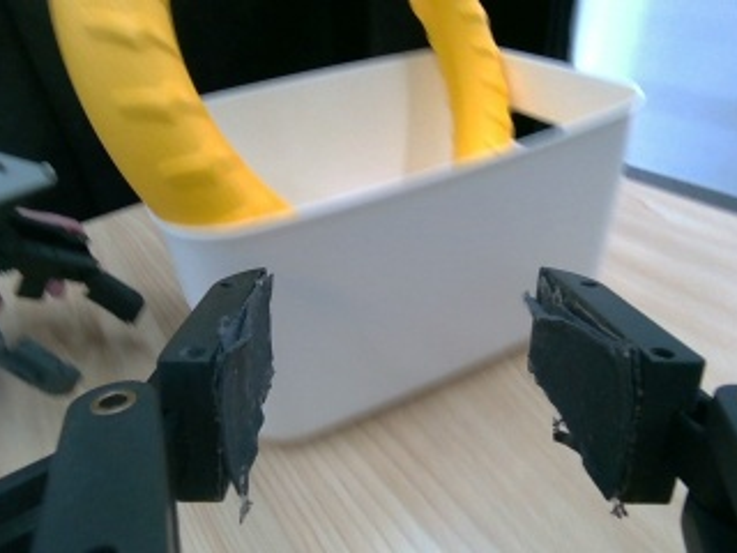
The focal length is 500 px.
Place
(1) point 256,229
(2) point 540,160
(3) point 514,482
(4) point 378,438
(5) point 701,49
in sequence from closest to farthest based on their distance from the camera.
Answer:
(1) point 256,229, (2) point 540,160, (3) point 514,482, (4) point 378,438, (5) point 701,49

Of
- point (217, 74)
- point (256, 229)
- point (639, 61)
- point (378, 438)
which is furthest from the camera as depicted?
point (639, 61)

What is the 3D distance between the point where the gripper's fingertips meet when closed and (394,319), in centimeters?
14.2

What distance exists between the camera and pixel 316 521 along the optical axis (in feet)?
0.81

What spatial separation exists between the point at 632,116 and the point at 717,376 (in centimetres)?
16.4

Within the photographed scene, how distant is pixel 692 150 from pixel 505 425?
166.2 centimetres

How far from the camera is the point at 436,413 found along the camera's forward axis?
29.1cm

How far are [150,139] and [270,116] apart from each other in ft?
0.51

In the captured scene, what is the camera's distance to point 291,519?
0.25 m

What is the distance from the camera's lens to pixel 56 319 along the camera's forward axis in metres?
0.39

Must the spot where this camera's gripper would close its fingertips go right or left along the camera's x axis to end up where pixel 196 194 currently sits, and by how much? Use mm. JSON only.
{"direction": "left", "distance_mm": 83}

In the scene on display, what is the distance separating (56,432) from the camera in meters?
0.30

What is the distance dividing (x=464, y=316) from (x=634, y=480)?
0.20m

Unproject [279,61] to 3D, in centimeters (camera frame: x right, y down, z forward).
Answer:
(-24.0, -58.2, 134.3)

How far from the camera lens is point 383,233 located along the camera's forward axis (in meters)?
0.22

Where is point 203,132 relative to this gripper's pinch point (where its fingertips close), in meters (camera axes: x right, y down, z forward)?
(-0.079, -0.070, 0.106)

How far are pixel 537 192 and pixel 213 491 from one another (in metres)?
0.21

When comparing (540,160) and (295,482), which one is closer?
(540,160)

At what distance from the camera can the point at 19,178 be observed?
0.912ft

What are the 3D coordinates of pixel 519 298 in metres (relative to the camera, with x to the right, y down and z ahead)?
(0.086, 0.012, 0.287)

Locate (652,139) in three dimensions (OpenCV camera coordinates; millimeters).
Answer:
(928, -447, 1642)

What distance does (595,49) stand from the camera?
5.426ft

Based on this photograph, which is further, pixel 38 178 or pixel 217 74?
pixel 217 74

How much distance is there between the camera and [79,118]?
1129 mm

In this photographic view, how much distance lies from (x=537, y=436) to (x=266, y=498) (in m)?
0.15

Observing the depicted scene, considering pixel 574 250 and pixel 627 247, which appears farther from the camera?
pixel 627 247

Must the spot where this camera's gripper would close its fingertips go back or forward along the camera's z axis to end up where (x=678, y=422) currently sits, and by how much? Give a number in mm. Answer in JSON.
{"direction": "back", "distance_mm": 39}
